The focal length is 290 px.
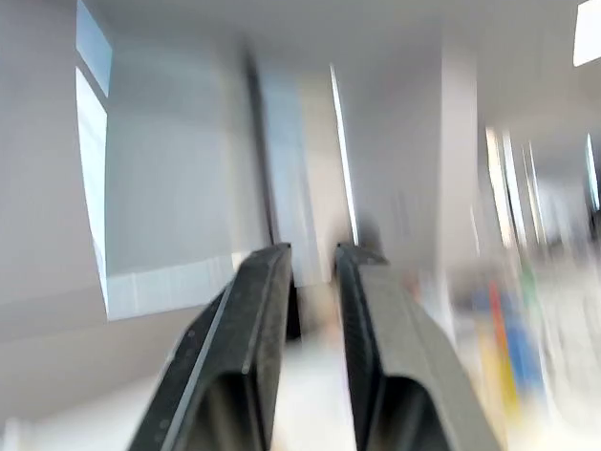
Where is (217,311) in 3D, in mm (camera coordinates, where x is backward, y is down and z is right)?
(-63, 19, -18)

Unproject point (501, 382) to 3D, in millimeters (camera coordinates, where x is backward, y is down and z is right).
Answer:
(-464, 262, 335)

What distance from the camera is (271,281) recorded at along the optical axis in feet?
0.223

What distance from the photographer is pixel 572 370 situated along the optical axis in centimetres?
51.9

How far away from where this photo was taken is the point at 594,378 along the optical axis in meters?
0.485

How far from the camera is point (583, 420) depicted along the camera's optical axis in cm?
39.4

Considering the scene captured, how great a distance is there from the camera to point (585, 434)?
369 millimetres

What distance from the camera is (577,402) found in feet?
1.429

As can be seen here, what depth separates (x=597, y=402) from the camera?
1.390 feet

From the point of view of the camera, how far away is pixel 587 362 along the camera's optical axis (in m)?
0.530

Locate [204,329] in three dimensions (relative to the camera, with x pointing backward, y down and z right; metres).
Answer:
(-0.061, 0.022, -0.020)

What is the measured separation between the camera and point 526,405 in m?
0.452
